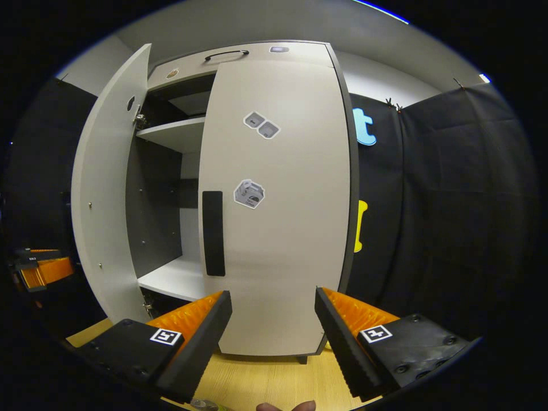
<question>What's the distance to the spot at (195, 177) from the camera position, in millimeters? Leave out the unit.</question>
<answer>637</answer>
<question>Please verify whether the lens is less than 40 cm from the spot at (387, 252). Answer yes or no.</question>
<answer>no</answer>
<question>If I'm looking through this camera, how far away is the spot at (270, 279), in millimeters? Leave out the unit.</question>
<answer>282</answer>
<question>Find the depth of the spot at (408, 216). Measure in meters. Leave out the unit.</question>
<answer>0.827</answer>
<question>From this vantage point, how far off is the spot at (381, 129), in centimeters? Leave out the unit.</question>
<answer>85.3</answer>
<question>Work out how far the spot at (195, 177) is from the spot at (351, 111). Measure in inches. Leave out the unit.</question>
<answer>22.6</answer>
